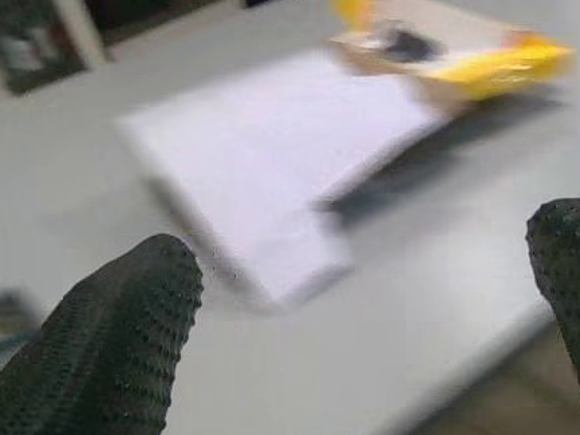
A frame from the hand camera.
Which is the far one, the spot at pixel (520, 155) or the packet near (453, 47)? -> the packet near (453, 47)
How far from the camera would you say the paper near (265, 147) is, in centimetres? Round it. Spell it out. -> twenty-six centimetres
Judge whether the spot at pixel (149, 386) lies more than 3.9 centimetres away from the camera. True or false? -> true
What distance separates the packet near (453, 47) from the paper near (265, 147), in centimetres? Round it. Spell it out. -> fifteen centimetres
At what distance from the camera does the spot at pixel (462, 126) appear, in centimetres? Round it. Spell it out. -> twenty-nine centimetres
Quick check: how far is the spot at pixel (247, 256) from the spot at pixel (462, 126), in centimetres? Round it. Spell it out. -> fifteen centimetres
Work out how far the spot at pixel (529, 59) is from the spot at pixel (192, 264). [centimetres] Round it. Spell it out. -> twenty-five centimetres
